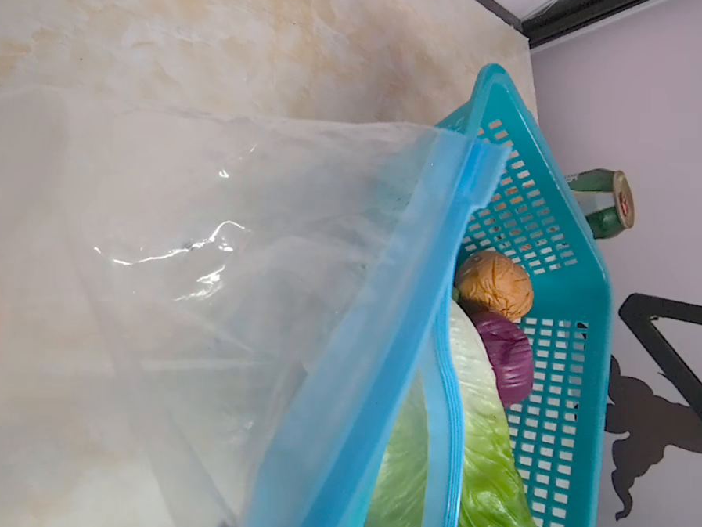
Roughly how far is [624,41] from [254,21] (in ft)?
1.92

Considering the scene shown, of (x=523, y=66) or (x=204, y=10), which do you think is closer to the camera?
(x=204, y=10)

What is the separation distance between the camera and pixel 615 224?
556 mm

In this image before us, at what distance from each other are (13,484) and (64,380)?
1.82 inches

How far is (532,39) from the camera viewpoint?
80.9 centimetres

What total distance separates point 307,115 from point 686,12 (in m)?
0.57

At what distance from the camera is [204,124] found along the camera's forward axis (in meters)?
0.32

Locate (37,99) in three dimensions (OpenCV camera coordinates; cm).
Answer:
(-15.6, -7.7, 23.5)

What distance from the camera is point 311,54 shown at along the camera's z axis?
407 mm

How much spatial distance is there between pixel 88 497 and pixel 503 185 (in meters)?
0.39

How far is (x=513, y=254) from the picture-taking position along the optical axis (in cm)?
53.0

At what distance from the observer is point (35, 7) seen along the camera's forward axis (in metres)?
0.24

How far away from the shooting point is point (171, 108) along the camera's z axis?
295 millimetres

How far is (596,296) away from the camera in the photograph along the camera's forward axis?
1.711ft

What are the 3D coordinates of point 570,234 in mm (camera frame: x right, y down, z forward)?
(182, -24, 503)

